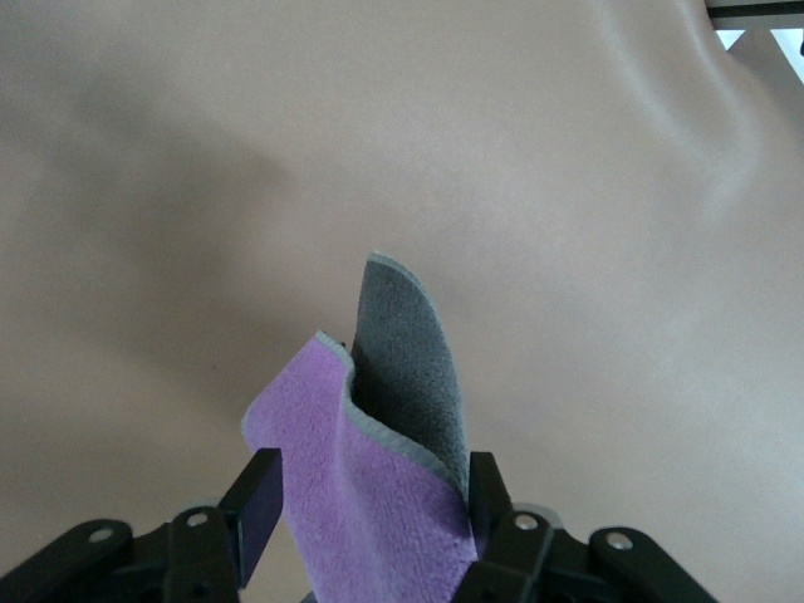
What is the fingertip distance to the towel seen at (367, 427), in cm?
3 centimetres.
